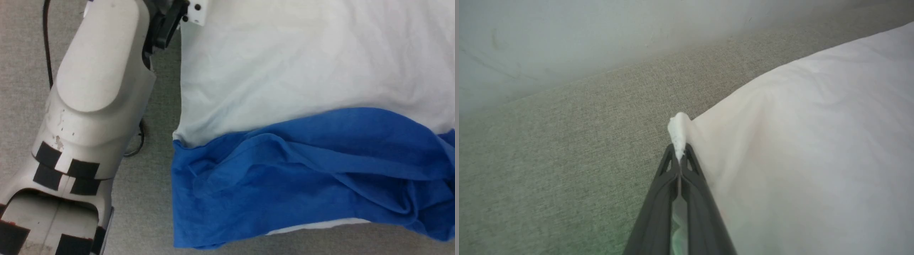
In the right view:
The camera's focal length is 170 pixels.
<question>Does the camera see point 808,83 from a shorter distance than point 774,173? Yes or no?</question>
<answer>No</answer>
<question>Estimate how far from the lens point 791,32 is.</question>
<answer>Looking through the camera, point 791,32 is about 19 centimetres away.</answer>
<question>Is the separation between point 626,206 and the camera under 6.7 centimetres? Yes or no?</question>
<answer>No</answer>
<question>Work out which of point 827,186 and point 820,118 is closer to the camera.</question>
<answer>Of point 827,186 and point 820,118, the camera is closer to point 827,186.</answer>
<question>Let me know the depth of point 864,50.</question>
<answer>From where the picture was taken, point 864,50 is about 15 centimetres away.</answer>
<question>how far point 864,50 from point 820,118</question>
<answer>The segment joining point 864,50 and point 820,118 has a length of 9 centimetres.</answer>
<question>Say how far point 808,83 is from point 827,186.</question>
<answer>The vector from point 808,83 to point 827,186 has a length of 9 centimetres.</answer>
